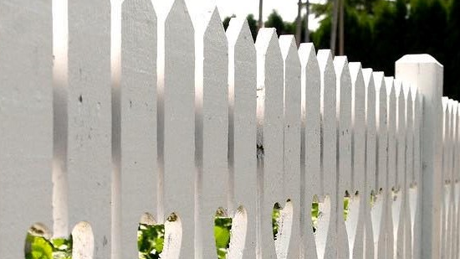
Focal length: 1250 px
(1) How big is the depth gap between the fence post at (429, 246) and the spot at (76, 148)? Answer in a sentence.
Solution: The camera's distance to the fence post at (429, 246) is greater than its distance to the spot at (76, 148) by 1.4 m.
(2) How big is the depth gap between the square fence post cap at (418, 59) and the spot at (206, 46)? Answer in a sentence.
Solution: The camera's distance to the square fence post cap at (418, 59) is greater than its distance to the spot at (206, 46) by 1.2 m.
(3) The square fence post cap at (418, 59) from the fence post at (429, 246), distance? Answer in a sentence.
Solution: Measured point to point, the square fence post cap at (418, 59) and the fence post at (429, 246) are 0.4 m apart.
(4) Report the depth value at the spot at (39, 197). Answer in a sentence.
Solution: From where the picture was taken, the spot at (39, 197) is about 1.5 m away.
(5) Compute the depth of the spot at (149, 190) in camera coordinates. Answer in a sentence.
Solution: Seen from the camera, the spot at (149, 190) lies at a depth of 1.7 m.
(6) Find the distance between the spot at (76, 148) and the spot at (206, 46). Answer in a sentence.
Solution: The Euclidean distance from the spot at (76, 148) to the spot at (206, 46) measures 0.3 m.
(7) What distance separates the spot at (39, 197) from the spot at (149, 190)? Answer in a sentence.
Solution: The spot at (39, 197) and the spot at (149, 190) are 0.2 m apart.
